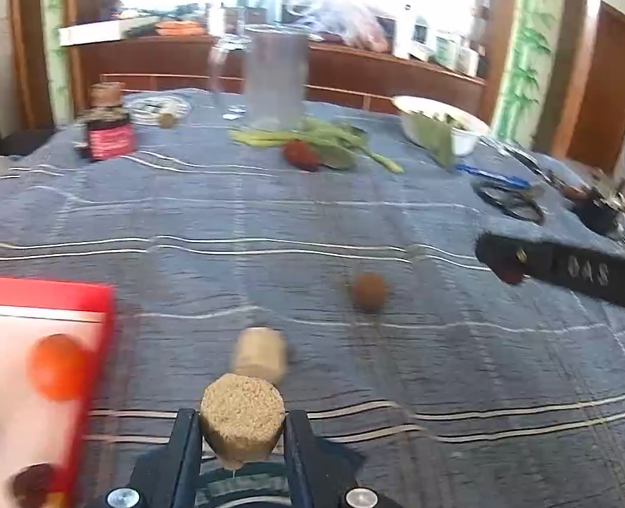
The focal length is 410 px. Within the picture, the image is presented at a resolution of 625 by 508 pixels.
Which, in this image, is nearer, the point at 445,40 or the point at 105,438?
the point at 105,438

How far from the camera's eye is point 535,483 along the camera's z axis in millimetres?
169

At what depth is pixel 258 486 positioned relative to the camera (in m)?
0.153

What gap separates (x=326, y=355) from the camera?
0.222 metres

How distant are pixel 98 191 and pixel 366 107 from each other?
799mm

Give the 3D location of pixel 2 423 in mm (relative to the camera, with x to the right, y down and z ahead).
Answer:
(-146, 77, 140)

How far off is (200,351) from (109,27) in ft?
3.532

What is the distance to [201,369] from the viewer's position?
0.660 ft

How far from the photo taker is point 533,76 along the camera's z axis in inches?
40.08

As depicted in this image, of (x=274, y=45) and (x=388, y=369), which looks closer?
(x=388, y=369)

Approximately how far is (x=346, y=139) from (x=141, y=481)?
1.555 ft

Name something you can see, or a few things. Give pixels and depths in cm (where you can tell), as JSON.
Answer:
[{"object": "brown round fruit", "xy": [368, 292], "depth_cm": 25.2}, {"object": "clear plastic jug", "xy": [275, 79]}, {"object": "tangerine", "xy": [58, 368], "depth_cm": 15.3}, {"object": "beige grainy cylinder", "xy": [242, 414], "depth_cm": 10.5}, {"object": "dark jar", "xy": [108, 132], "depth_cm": 38.5}]

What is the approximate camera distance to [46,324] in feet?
0.652

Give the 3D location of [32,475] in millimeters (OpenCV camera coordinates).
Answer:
(-109, 86, 116)

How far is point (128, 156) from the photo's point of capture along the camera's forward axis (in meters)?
0.401

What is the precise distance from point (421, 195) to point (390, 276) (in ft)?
0.488

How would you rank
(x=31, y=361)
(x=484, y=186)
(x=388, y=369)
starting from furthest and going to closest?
(x=484, y=186) → (x=388, y=369) → (x=31, y=361)

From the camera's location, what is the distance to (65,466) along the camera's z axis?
0.116m
